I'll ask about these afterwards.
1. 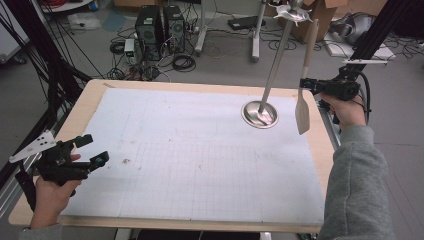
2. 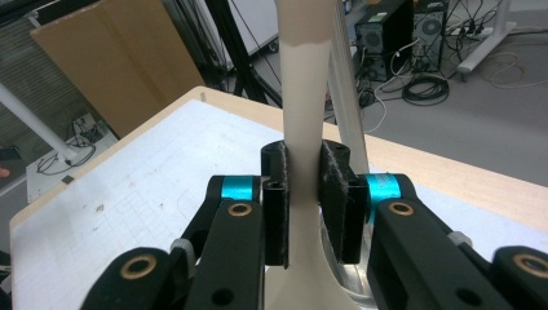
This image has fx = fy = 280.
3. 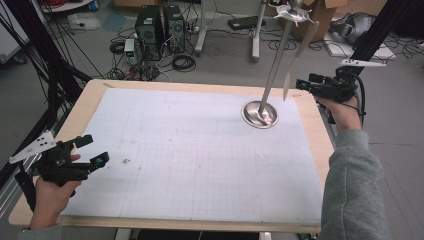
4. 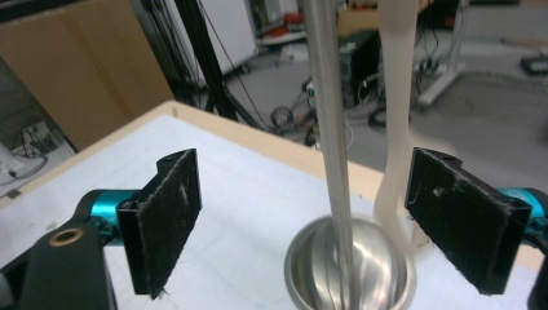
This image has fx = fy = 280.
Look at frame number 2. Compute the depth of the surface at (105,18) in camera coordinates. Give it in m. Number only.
1.65
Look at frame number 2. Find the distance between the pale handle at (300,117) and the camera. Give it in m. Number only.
0.09
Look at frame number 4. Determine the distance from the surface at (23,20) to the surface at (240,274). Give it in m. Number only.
1.88
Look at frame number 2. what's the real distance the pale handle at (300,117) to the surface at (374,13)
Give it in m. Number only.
1.75
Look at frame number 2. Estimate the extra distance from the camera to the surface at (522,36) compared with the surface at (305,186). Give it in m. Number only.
1.44
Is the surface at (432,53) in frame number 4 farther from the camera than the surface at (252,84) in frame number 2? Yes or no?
yes
